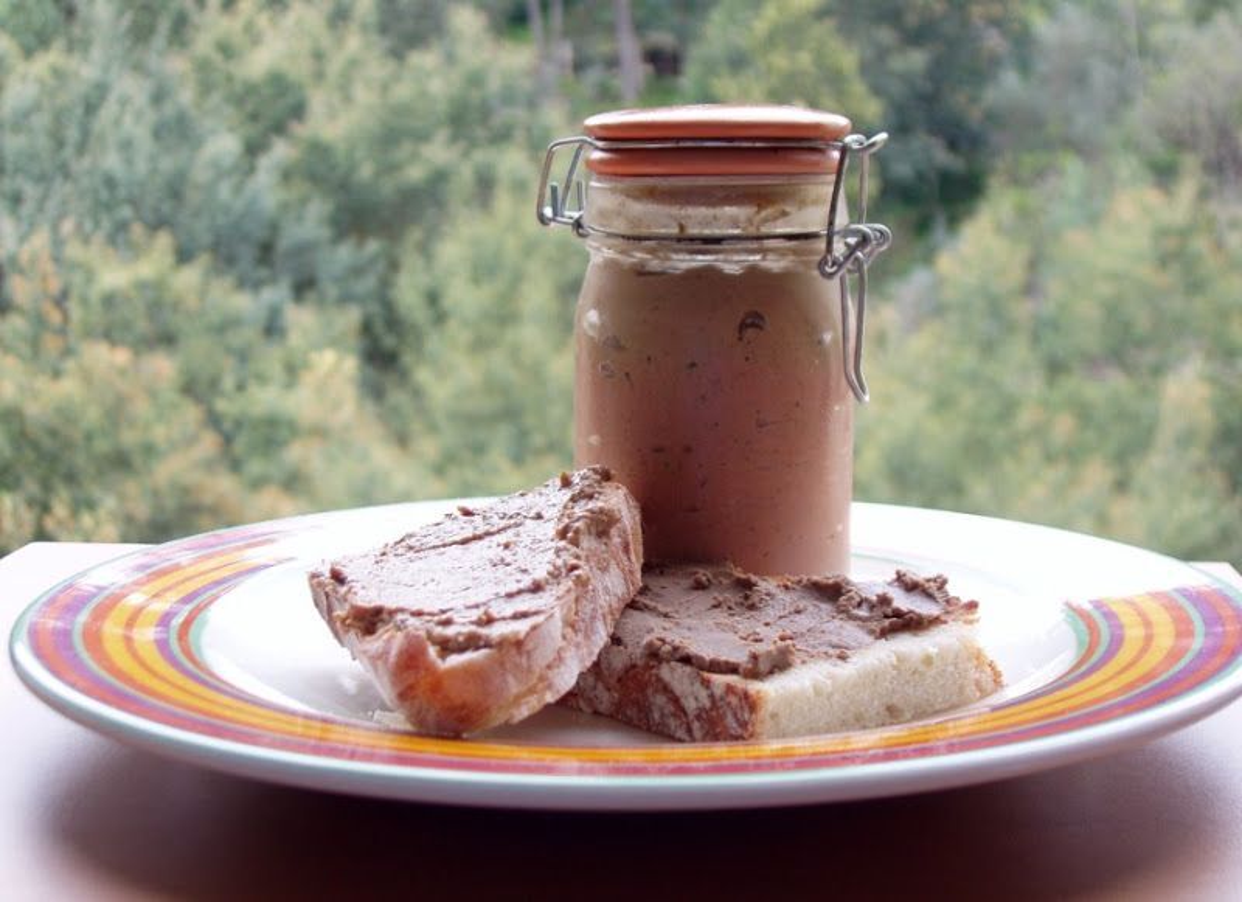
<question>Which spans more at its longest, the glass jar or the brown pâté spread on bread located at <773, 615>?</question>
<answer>The glass jar, by longest dimension.</answer>
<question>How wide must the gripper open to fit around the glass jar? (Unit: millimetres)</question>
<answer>roughly 67 mm</answer>
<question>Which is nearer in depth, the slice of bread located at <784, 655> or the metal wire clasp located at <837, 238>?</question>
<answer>The slice of bread is closer.</answer>
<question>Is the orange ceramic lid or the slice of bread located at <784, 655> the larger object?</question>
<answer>It'd be the slice of bread.</answer>
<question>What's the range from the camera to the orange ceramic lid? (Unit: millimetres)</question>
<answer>About 574 mm from the camera.</answer>
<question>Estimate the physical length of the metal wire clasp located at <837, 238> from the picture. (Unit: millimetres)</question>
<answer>It's about 84 mm long.</answer>
